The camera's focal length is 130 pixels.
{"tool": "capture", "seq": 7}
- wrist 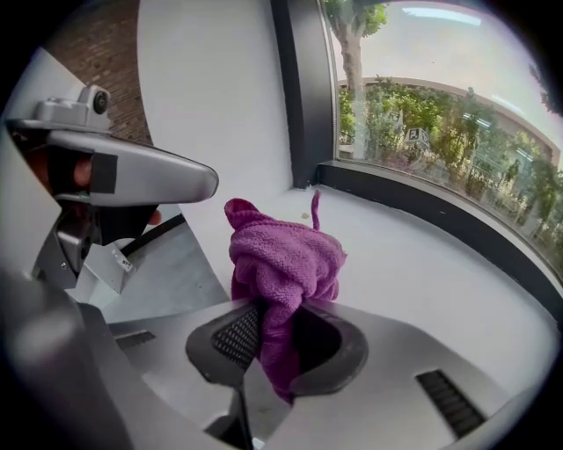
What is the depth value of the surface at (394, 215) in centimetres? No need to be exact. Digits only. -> 20
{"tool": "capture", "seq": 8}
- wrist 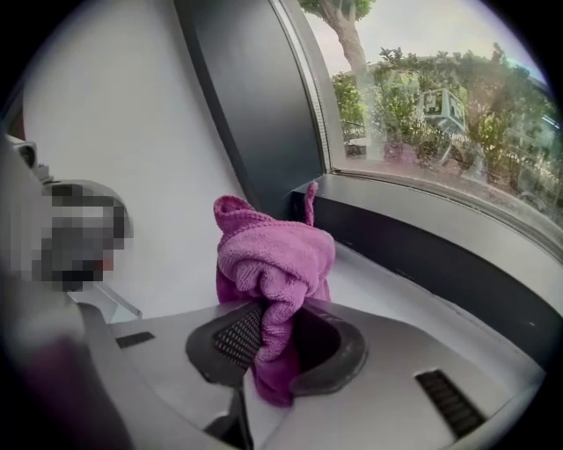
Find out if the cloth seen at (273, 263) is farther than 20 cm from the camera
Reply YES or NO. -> NO.
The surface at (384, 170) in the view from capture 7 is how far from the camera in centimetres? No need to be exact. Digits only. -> 24
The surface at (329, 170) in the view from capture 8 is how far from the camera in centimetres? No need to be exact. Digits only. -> 19
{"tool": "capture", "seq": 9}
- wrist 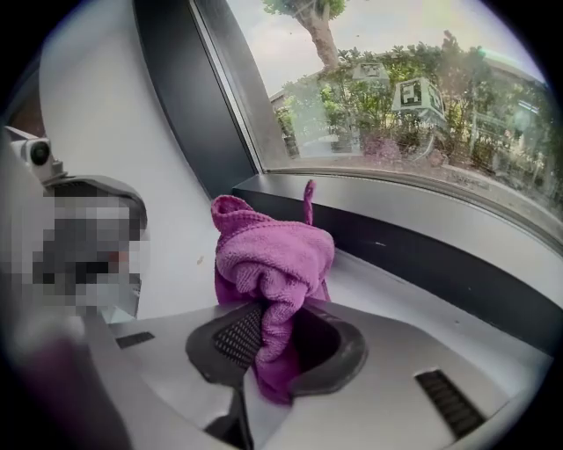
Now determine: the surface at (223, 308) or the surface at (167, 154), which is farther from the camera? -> surface at (167, 154)
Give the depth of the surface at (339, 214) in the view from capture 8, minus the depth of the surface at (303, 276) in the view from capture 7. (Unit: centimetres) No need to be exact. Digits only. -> 4
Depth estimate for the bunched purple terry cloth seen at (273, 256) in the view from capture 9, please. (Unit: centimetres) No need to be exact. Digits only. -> 8
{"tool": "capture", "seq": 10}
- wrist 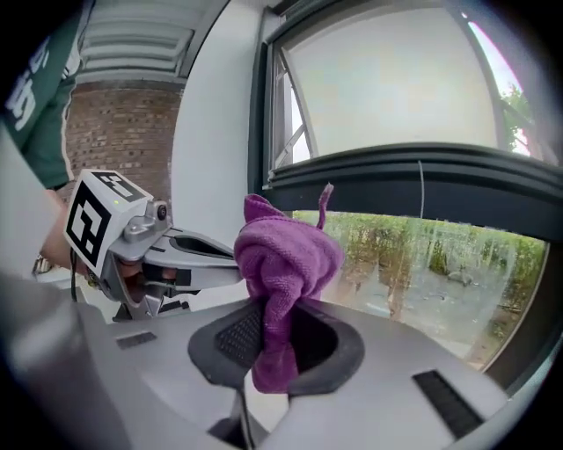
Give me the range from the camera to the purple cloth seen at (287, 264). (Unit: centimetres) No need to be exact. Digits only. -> 8
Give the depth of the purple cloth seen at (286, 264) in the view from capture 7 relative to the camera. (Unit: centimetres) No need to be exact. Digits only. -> 8
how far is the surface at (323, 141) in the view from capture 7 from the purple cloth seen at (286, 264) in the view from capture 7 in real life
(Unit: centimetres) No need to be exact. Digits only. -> 31
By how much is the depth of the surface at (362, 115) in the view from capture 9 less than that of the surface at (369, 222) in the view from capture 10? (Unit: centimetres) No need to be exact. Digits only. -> 22
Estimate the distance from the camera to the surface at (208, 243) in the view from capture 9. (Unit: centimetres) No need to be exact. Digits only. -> 23
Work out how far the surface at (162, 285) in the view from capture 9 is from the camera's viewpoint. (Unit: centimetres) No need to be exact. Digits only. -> 19
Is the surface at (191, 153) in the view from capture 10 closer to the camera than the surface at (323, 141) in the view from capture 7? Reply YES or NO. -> NO.
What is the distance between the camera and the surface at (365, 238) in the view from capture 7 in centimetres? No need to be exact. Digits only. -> 17
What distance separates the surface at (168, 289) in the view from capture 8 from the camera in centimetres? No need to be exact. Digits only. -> 16
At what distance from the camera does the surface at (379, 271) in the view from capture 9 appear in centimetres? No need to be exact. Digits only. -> 10
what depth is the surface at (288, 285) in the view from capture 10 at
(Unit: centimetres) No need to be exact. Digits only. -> 8
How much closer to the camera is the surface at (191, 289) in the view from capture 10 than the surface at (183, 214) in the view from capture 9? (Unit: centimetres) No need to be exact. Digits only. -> 16
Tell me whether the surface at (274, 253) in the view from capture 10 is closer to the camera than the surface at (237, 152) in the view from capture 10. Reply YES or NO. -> YES.
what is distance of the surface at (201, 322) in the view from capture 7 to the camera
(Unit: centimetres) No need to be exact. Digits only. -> 6
